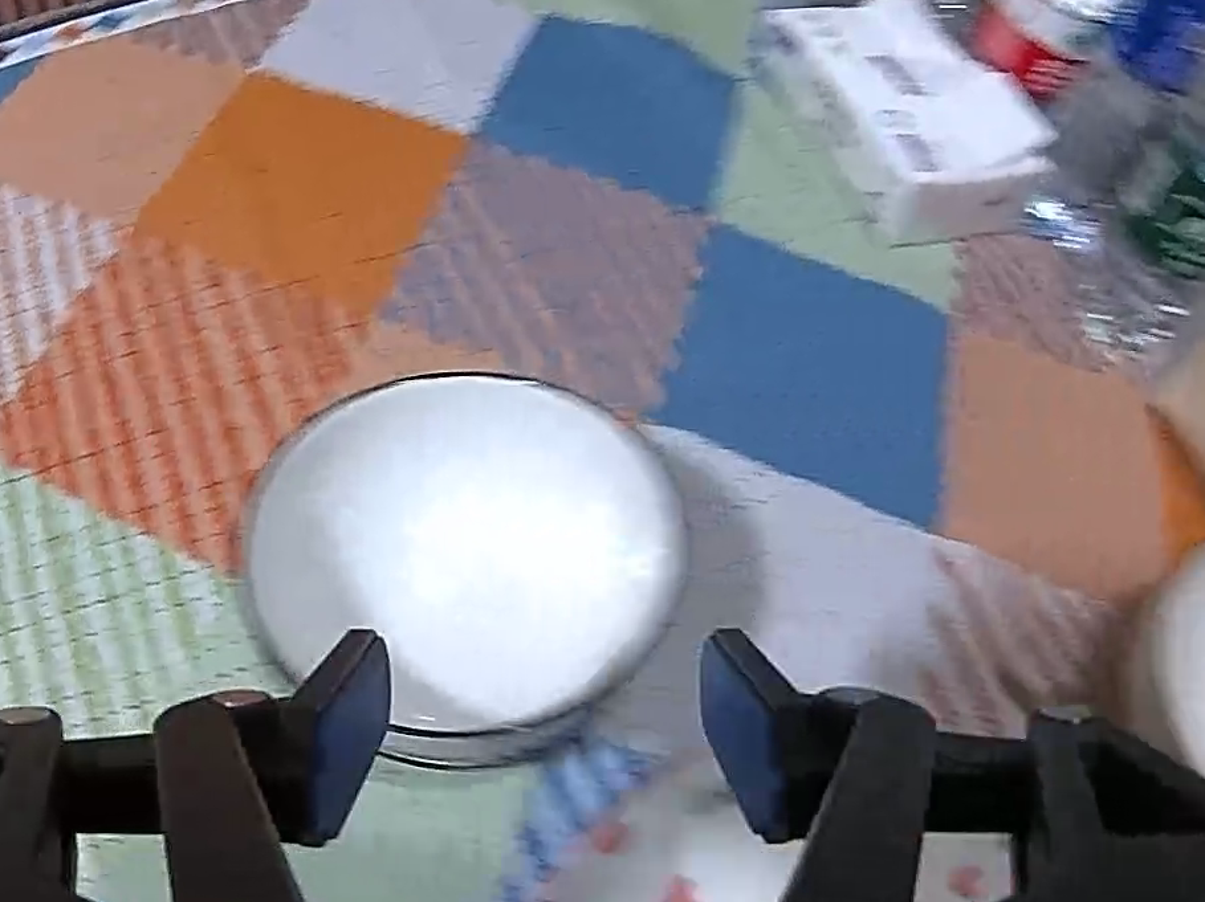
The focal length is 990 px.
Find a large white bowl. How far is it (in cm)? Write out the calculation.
Pixel: (481, 519)
Edges: (244, 554), (684, 554)
Apparent span = 684 - 244 = 440 px
Actual span ≈ 12.0 cm
Depth = focal length × actual span / apparent span = 990 × 12.0 / 440 = 27.0 cm
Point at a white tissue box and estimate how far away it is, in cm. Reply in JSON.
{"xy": [937, 137], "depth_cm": 43.0}
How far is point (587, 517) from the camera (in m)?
0.275
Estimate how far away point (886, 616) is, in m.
0.348
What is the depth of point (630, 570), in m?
0.263
